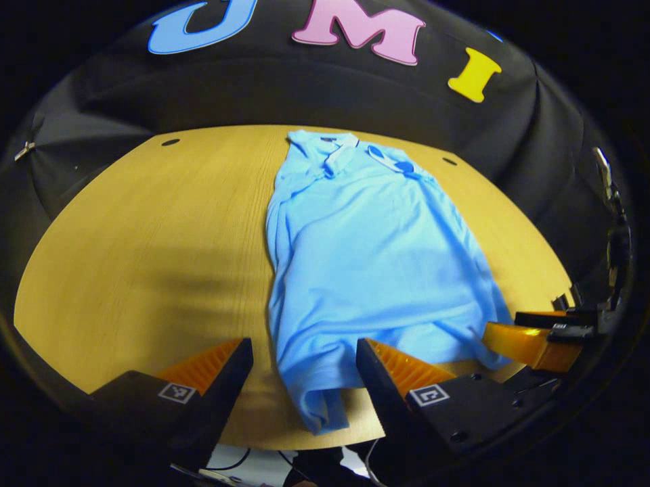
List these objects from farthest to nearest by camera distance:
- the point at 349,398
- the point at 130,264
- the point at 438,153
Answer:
the point at 438,153
the point at 130,264
the point at 349,398

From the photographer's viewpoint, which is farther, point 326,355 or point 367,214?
point 367,214

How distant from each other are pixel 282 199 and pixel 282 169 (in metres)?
0.09

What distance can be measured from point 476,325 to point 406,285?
0.311ft

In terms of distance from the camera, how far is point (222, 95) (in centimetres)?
40.4

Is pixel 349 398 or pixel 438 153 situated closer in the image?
pixel 349 398

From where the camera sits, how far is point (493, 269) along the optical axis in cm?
23.8

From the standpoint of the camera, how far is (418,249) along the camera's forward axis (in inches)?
9.37

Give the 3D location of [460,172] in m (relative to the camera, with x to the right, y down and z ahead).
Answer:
(0.397, -0.236, 0.515)

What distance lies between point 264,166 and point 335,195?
0.447 feet

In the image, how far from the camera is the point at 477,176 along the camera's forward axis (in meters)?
0.54

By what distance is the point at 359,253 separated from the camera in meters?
0.22

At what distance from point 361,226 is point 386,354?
0.17 meters

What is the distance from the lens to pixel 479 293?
19.5cm

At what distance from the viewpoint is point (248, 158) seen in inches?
13.70

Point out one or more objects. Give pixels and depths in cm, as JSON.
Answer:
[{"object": "wooden table", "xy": [145, 243], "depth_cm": 18.0}, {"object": "light blue polo shirt", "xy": [369, 264], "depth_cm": 21.1}]

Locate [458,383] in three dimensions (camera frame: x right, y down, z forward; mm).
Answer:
(61, 69, 63)

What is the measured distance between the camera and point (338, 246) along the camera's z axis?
219mm
